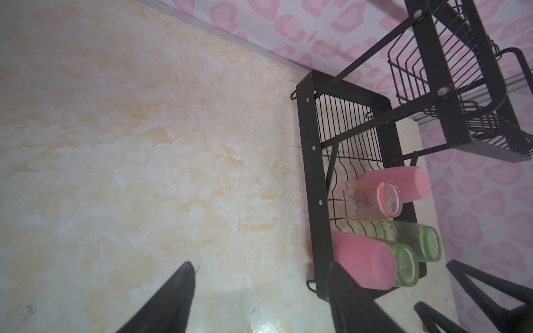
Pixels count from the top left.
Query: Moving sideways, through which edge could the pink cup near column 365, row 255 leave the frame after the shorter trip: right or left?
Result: right
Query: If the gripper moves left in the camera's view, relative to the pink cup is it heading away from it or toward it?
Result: away from it
